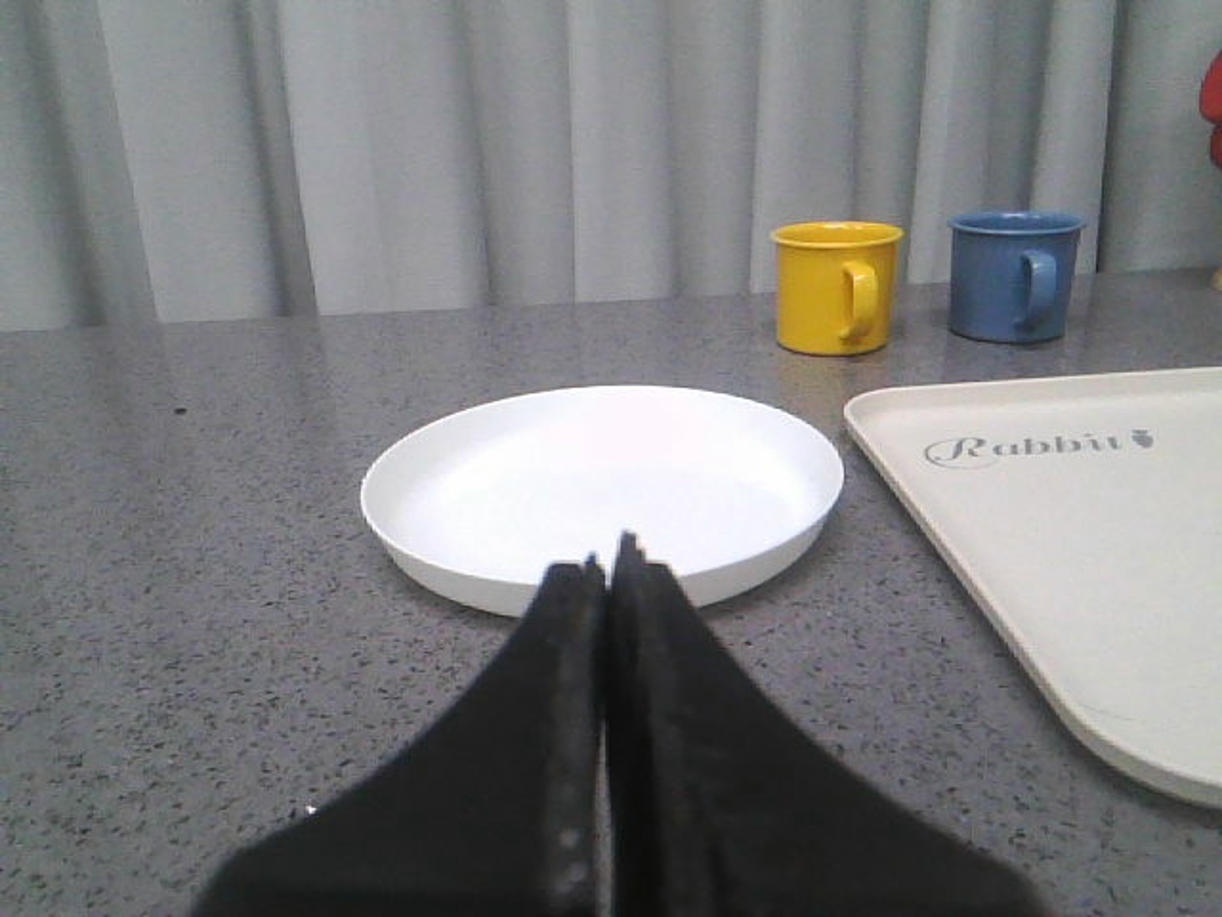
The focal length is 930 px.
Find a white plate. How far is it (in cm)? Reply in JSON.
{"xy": [602, 486], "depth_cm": 40.7}
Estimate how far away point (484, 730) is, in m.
0.078
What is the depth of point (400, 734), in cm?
26.6
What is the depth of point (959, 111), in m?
0.675
